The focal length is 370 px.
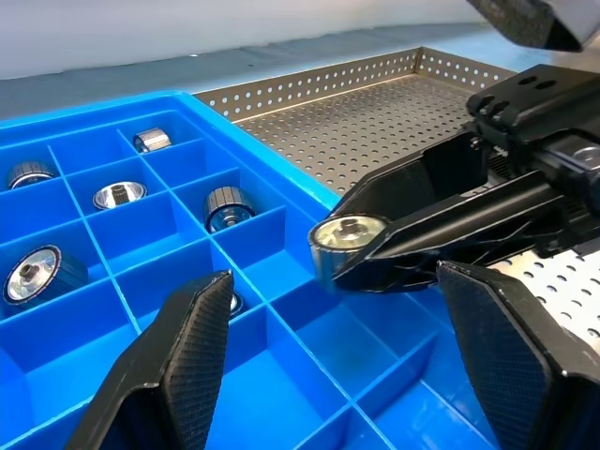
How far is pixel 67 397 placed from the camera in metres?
0.165

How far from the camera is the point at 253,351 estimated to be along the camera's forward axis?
0.179 m

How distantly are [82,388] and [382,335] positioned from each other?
0.146 meters

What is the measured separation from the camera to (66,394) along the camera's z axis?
0.166 meters

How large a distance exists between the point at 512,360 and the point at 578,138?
0.258ft

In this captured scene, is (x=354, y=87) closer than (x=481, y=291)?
No

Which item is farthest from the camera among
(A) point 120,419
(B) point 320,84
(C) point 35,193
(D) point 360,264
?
(B) point 320,84

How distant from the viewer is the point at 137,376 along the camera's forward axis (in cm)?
6.2

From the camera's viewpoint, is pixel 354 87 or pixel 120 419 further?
pixel 354 87

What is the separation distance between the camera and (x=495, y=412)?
0.075 metres

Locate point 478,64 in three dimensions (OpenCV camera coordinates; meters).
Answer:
(0.243, -0.227, 0.497)

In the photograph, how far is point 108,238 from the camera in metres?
0.224

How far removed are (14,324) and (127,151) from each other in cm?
17.0

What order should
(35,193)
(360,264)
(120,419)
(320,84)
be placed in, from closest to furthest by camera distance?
(120,419) < (360,264) < (35,193) < (320,84)

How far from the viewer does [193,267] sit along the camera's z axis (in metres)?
0.204

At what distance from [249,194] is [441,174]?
0.442 feet

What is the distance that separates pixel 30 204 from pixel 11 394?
135 mm

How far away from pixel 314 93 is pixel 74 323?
38.5cm

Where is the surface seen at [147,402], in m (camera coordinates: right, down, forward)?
(-0.025, 0.029, 0.060)

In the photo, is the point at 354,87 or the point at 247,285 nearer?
the point at 247,285

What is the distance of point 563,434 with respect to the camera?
6.2cm

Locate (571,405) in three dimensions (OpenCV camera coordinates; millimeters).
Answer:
(44, 29, 60)

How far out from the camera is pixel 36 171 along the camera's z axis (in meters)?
0.247
